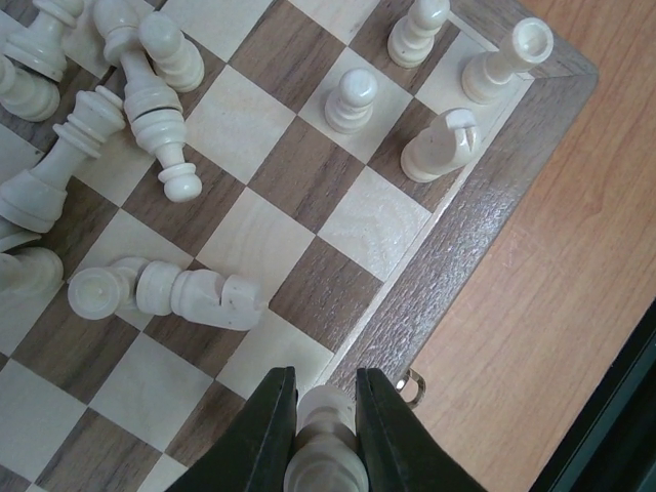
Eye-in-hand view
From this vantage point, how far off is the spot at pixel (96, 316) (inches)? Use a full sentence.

In camera coordinates, the spot at pixel (96, 316) has a depth of 4.1 inches.

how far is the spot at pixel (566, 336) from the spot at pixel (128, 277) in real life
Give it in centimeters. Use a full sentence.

The straight-line distance between the spot at pixel (128, 277) and the spot at pixel (566, 336) is 17.8 centimeters.

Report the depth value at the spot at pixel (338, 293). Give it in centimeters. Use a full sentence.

Looking through the camera, the spot at pixel (338, 293) is about 14.2 centimeters away.

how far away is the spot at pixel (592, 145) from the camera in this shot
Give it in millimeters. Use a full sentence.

In this image, the depth of the spot at pixel (592, 145) is roughly 177 millimeters.

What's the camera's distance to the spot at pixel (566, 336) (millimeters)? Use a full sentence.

The spot at pixel (566, 336) lies at roughly 177 millimeters from the camera.

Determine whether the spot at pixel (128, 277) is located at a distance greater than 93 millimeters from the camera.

Yes

